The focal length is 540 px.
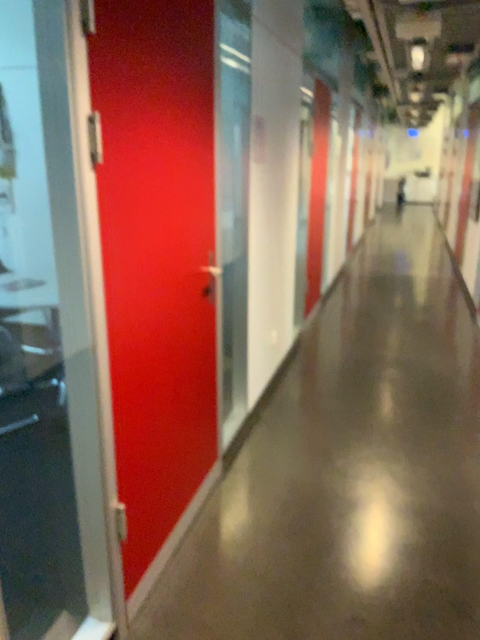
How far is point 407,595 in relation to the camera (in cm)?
192

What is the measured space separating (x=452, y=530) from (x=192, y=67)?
2121 mm

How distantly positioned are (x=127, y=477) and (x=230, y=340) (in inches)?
50.6

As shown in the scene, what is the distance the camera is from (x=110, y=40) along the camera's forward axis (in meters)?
1.39

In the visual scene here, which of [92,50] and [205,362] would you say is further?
[205,362]

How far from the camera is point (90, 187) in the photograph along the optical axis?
1.38 metres

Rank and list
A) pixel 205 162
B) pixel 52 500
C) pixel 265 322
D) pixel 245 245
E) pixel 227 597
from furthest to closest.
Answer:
1. pixel 265 322
2. pixel 245 245
3. pixel 52 500
4. pixel 205 162
5. pixel 227 597

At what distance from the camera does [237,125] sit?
2.66 metres

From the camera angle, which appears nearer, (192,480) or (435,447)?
(192,480)

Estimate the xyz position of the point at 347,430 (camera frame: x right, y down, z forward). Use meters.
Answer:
(0.62, 0.67, 3.08)

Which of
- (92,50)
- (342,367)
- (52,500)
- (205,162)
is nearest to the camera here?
(92,50)

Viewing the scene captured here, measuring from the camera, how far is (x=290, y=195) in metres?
3.57

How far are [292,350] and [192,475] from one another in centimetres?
197

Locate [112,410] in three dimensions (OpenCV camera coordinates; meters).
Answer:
(-0.37, 0.28, 1.58)

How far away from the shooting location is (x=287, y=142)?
11.0 ft

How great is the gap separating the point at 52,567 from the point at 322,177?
3.88m

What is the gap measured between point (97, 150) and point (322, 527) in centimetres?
176

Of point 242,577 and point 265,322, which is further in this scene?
point 265,322

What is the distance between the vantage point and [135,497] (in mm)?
1773

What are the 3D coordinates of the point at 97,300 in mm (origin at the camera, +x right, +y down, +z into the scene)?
(-382, -35, 1462)

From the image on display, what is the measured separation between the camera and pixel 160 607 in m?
1.85

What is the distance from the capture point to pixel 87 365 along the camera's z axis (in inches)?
58.5

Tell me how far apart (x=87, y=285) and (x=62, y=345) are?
192 mm
